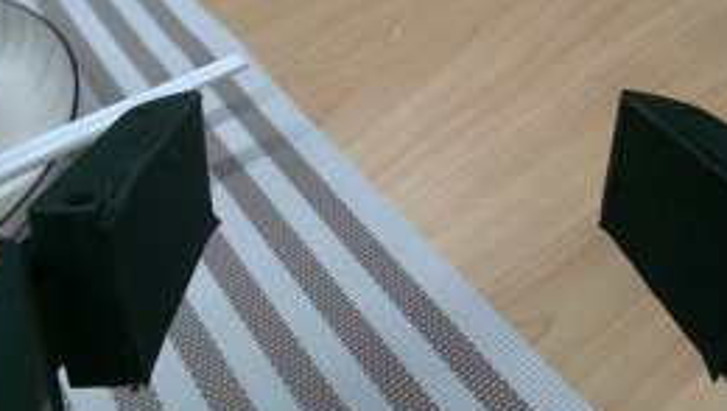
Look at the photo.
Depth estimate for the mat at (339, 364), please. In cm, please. approximately 20.1 cm
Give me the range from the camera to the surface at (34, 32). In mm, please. approximately 261 mm
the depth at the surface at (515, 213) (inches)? approximately 9.4 in
